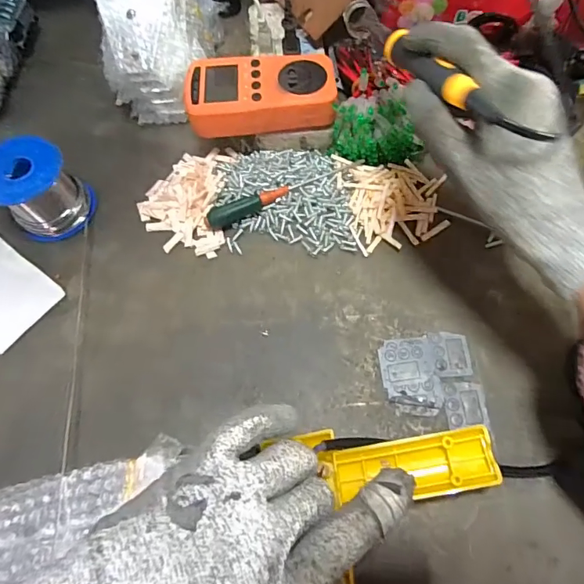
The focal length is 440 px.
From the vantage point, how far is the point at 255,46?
1.387ft

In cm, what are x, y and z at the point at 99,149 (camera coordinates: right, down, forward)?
(-18.5, -14.1, 43.4)

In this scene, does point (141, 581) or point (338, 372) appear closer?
point (141, 581)

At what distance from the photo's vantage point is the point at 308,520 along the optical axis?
21.1 cm

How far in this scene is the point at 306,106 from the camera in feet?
1.160

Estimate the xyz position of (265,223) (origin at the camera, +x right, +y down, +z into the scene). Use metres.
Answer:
(-0.021, -0.061, 0.383)

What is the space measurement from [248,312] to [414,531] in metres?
0.187

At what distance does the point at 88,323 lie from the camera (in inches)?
14.15

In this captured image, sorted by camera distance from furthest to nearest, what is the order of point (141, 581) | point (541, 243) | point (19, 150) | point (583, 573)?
point (19, 150)
point (583, 573)
point (541, 243)
point (141, 581)

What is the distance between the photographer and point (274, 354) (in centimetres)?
34.6

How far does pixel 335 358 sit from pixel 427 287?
9.6 centimetres

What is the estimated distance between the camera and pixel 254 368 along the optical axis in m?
0.344

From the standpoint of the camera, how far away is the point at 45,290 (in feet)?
1.220

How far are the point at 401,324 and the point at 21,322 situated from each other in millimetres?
293

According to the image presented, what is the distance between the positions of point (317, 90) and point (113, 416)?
298 millimetres

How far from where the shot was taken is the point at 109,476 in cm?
30.2

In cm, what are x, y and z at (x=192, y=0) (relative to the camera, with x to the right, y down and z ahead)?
(-9.7, -28.9, 41.1)

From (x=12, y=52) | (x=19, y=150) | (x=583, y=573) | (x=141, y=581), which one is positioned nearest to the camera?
(x=141, y=581)

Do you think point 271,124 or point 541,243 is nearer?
point 541,243

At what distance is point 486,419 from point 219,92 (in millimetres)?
333

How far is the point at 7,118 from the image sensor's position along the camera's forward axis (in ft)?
1.486

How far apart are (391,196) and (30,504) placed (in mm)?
332

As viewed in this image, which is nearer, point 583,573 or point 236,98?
point 583,573
